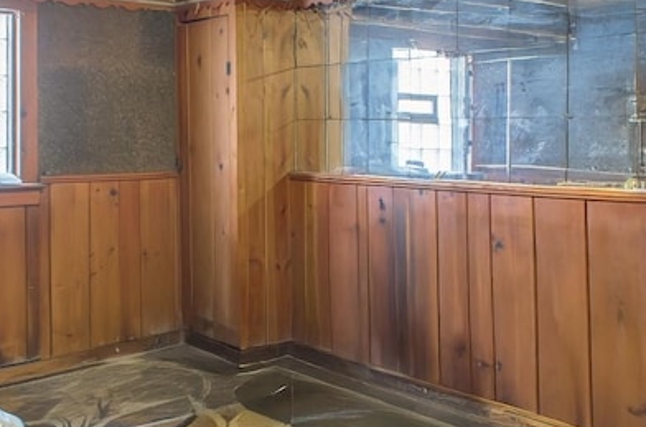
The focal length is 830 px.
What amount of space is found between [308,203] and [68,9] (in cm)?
168

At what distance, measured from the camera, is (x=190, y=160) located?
495cm

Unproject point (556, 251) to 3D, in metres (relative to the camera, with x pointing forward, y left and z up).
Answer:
(3.36, -0.93, -0.15)

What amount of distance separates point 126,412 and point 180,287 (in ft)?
4.38

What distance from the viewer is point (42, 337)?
4.53 metres

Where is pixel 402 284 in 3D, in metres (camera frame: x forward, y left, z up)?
(4.06, -0.39, -0.35)

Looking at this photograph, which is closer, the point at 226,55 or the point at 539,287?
the point at 539,287

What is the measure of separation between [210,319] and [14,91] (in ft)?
5.42

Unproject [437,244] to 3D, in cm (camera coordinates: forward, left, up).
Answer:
(387, -53, -15)

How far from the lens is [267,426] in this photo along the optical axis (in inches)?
144

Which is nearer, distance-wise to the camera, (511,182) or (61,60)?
(511,182)

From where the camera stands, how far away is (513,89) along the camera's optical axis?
11.7 feet

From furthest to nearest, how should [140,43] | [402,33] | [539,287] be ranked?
[140,43] > [402,33] > [539,287]

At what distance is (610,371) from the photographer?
3196 mm

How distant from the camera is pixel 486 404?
3.66 m

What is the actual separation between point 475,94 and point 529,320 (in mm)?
1013

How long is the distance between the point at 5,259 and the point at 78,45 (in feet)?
4.04

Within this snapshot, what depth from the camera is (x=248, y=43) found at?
4.55m

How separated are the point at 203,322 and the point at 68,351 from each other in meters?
0.79

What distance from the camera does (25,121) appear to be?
441cm

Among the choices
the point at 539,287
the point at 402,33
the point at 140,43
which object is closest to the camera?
the point at 539,287

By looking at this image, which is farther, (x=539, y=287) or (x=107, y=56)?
(x=107, y=56)

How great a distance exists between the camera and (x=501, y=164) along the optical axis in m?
3.63
